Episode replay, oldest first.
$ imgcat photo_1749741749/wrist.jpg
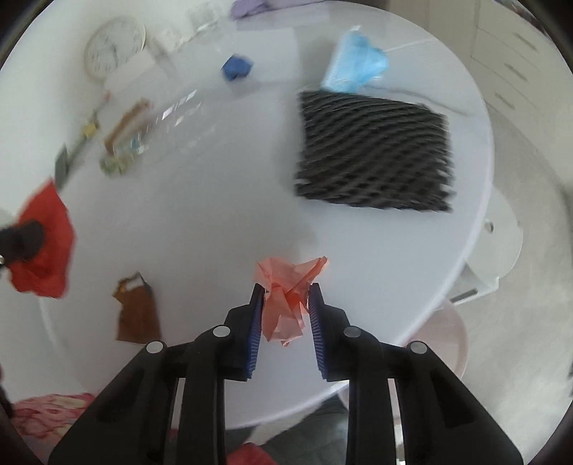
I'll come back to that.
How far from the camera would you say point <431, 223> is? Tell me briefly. The depth at point <431, 223> is 139 mm.
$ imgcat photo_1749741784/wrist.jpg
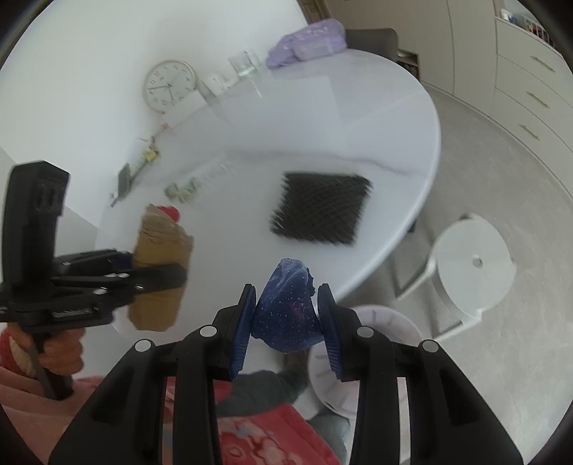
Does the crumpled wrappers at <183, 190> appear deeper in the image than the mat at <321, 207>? yes
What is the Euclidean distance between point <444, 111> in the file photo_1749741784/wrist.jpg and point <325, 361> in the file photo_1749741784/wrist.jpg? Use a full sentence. The real-world distance between point <444, 111> in the file photo_1749741784/wrist.jpg and point <325, 361> in the file photo_1749741784/wrist.jpg is approximately 1903 mm.
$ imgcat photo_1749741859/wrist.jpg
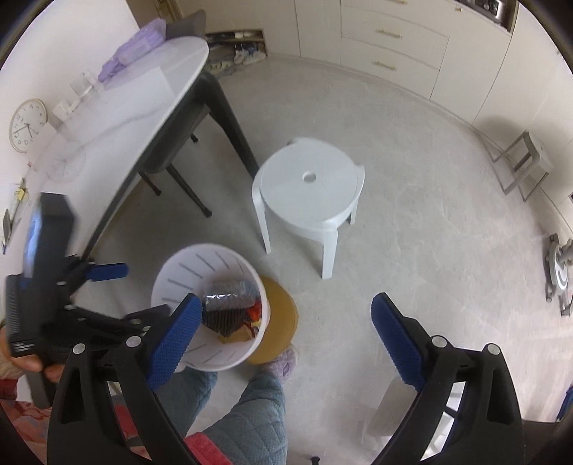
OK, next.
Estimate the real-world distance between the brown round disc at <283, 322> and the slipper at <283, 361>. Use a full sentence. The estimated distance from the slipper at <283, 361> to the brown round disc at <283, 322> is 200 mm.
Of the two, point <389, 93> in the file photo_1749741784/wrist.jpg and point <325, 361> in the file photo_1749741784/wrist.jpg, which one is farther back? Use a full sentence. For point <389, 93> in the file photo_1749741784/wrist.jpg versus point <325, 361> in the file photo_1749741784/wrist.jpg, the deeper object is point <325, 361> in the file photo_1749741784/wrist.jpg.
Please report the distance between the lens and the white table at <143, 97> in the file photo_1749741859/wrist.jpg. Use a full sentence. The camera is separated from the white table at <143, 97> in the file photo_1749741859/wrist.jpg by 313 mm.
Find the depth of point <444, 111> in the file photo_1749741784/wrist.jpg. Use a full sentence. The picture puts point <444, 111> in the file photo_1749741784/wrist.jpg at a depth of 1208 mm.
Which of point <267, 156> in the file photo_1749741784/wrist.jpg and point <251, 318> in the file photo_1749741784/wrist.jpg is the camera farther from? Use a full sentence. As for point <267, 156> in the file photo_1749741784/wrist.jpg and point <251, 318> in the file photo_1749741784/wrist.jpg, the farther away is point <267, 156> in the file photo_1749741784/wrist.jpg.
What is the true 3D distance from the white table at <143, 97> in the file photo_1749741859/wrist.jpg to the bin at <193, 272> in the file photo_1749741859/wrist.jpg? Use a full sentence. A straight line from the white table at <143, 97> in the file photo_1749741859/wrist.jpg to the bin at <193, 272> in the file photo_1749741859/wrist.jpg would be 414 mm long.
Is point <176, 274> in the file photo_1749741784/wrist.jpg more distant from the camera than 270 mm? no
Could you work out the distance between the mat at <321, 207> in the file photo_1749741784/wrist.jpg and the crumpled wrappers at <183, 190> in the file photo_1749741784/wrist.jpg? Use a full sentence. The real-world distance between the mat at <321, 207> in the file photo_1749741784/wrist.jpg and the crumpled wrappers at <183, 190> in the file photo_1749741784/wrist.jpg is approximately 347 mm.
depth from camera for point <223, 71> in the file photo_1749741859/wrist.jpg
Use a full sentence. The z-distance from the camera to point <223, 71> in the file photo_1749741859/wrist.jpg is 1641 mm.
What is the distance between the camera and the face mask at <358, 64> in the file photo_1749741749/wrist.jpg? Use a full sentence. The distance from the camera to the face mask at <358, 64> in the file photo_1749741749/wrist.jpg is 154 mm.
